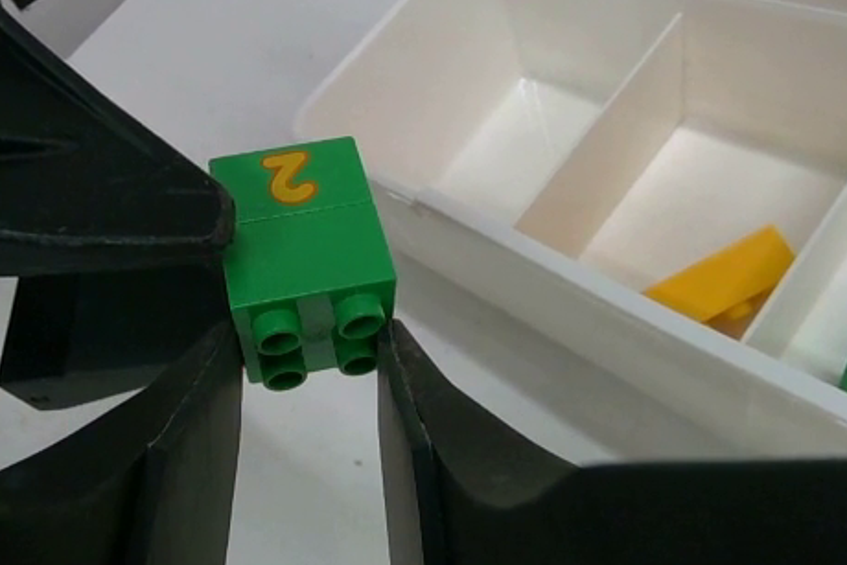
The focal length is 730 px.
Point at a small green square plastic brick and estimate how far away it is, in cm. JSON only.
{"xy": [310, 271], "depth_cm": 13.5}
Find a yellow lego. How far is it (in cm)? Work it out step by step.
Location: (724, 286)
Edges: (709, 255), (742, 317)
Span in the image = sqrt((742 - 709)**2 + (317 - 255)**2) = 70 px
Physical span ~ 2.4 cm
Distance = focal length * physical span / span in the image = 730 * 2.4 / 70 = 25.0 cm
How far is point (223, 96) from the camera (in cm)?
50.4
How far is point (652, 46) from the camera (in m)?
0.28
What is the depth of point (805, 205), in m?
0.29
